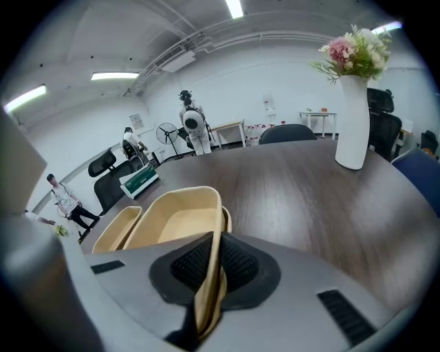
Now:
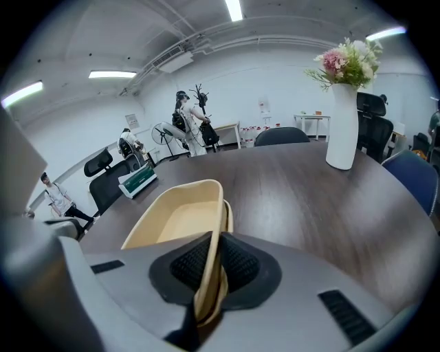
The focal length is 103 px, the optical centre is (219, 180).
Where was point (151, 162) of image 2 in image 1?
[156, 161]
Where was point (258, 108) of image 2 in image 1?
[263, 105]
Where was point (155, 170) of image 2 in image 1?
[157, 170]
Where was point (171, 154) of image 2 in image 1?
[176, 153]
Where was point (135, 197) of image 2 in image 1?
[136, 198]
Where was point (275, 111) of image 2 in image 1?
[280, 108]
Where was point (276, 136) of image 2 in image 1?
[281, 134]
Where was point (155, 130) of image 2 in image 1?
[159, 130]
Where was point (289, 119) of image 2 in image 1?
[294, 116]
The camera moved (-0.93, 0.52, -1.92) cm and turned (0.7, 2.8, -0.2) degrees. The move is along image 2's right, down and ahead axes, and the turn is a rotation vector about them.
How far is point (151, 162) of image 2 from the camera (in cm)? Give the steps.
Match in image 1: (156, 161)
Lens distortion: too large to triangulate
Depth by eye: about 280.5 cm
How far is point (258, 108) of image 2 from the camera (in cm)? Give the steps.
Match in image 1: (263, 105)
Lens distortion: too large to triangulate
Depth by eye: about 234.8 cm
